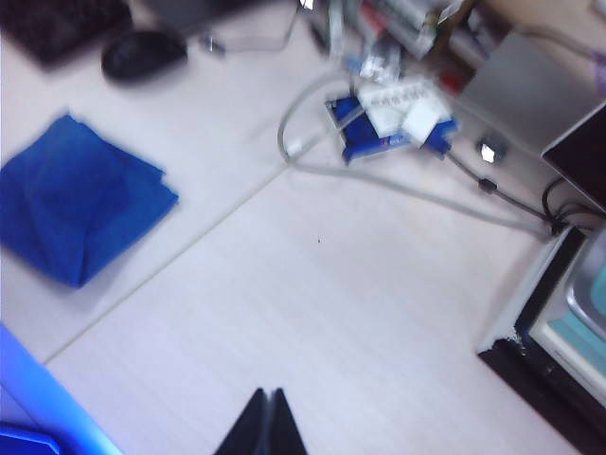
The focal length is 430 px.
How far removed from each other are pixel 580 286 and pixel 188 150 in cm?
47.4

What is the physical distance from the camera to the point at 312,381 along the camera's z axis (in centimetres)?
45.4

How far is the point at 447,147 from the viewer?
1.991 ft

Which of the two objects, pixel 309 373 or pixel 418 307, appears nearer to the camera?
pixel 309 373

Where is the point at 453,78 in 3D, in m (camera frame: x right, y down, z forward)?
(0.232, -0.237, 0.693)

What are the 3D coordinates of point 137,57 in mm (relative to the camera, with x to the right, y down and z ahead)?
(-210, -208, 533)

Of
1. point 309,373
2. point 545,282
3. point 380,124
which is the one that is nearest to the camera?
point 309,373

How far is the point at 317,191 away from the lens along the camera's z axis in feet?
1.830

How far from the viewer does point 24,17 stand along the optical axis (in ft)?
1.703

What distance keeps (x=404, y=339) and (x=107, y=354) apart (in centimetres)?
31.7

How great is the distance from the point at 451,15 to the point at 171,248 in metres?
0.553

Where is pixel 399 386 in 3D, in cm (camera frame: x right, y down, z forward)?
(10.0, 17.6, 47.6)

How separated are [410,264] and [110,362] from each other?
35.5 cm

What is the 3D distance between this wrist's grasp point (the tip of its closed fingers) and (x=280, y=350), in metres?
0.377

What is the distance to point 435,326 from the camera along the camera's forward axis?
51.8 centimetres

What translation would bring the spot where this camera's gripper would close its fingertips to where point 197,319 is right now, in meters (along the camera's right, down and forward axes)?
(-0.107, 0.061, 0.355)

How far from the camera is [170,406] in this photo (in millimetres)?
411

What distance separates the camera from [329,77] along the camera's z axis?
64.7cm

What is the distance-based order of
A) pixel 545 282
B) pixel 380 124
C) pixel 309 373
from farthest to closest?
pixel 380 124
pixel 545 282
pixel 309 373

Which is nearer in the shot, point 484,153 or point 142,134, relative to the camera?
point 142,134

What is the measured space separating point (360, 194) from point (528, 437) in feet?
1.129

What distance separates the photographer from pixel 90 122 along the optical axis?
515 millimetres

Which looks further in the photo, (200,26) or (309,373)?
(200,26)

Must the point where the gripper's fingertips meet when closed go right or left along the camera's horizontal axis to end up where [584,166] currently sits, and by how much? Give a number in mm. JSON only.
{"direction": "right", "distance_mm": 265}

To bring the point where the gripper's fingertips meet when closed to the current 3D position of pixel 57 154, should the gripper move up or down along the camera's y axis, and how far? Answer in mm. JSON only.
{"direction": "up", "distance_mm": 106}

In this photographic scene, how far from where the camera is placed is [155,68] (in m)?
0.549

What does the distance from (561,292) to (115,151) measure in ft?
1.751
